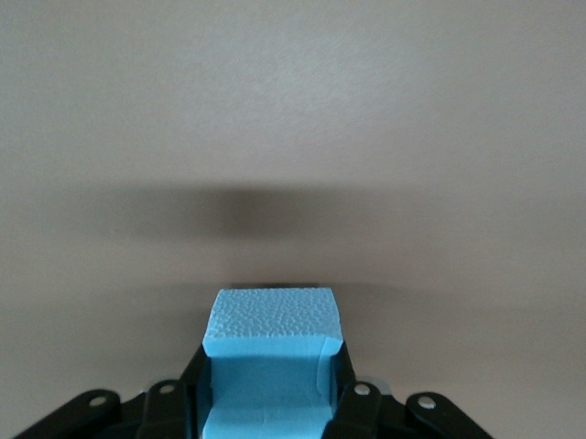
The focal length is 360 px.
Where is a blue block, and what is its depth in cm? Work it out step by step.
Pixel: (271, 340)
Opposite edges: (211, 363), (330, 363)
Apparent size = 330 − 211 = 119 px
Actual size ≈ 4.8 cm
Distance = focal length × actual size / apparent size = 360 × 4.8 / 119 = 14.5 cm
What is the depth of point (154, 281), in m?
0.203
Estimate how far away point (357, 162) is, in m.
0.193
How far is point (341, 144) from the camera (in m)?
0.190
